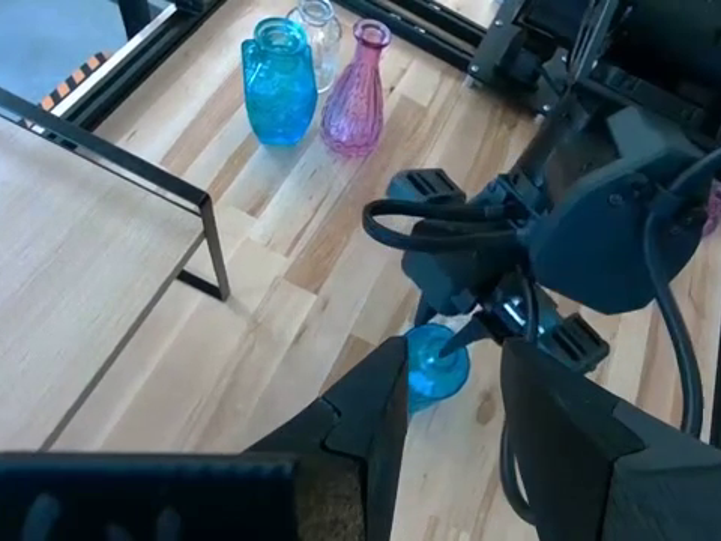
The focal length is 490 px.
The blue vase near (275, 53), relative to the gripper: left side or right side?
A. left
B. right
A

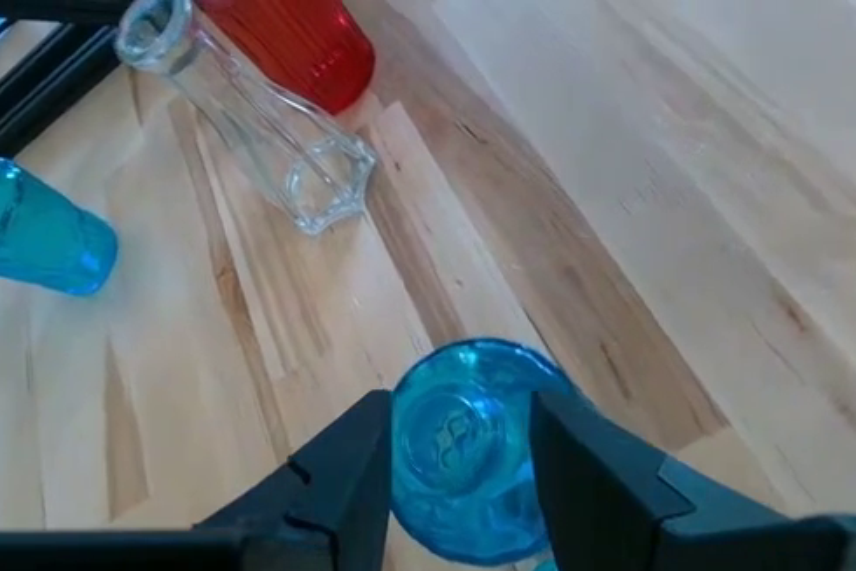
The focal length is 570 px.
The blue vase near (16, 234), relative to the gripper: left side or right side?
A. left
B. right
A

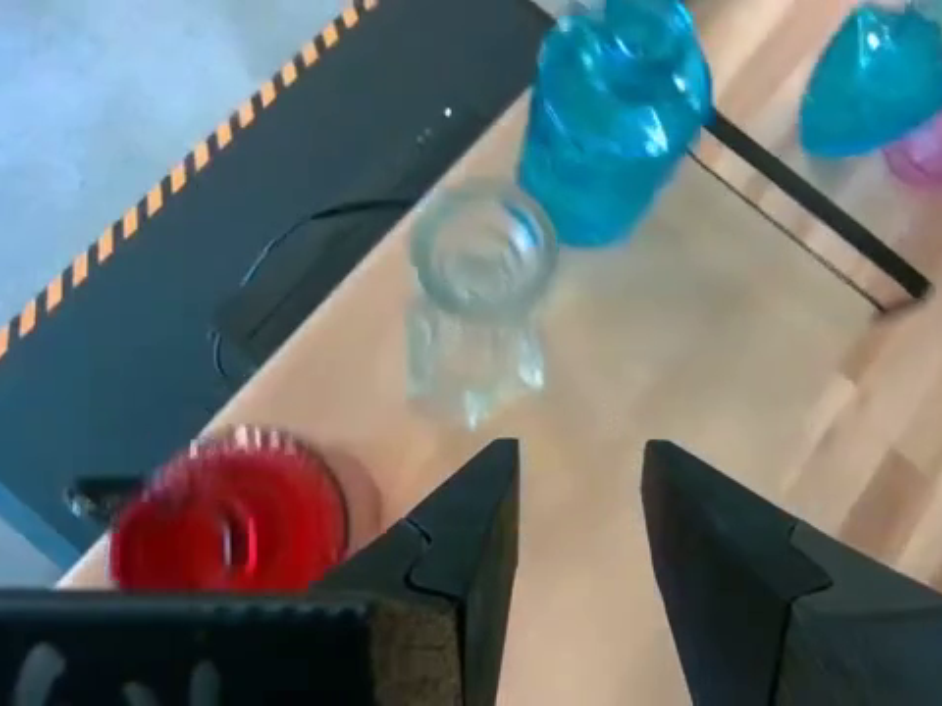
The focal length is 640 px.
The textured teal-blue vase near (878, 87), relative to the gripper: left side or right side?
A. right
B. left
A

